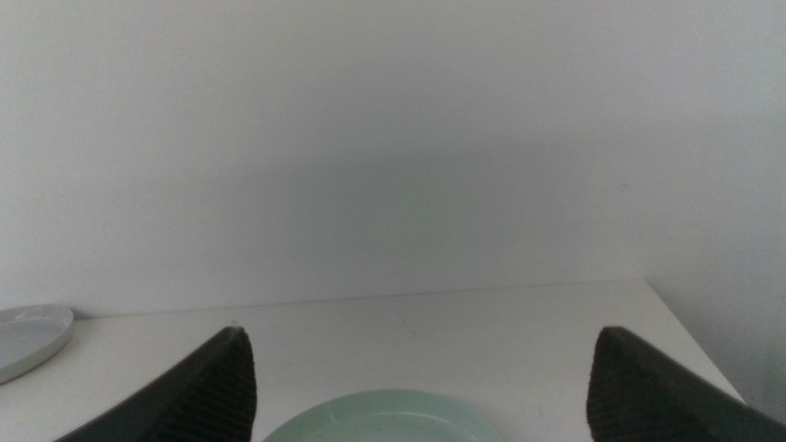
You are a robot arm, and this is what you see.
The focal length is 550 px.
Question: what's the in-plane offset to the green bowl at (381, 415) from the tool tip's line
Reply in plain English.
Answer: Needs 1.5 cm left and 22.4 cm down to point at the green bowl.

Question: What is the remaining forward travel for the fingers to reach the green bowl? Tell me briefly.
Answer: Around 26.3 cm to go.

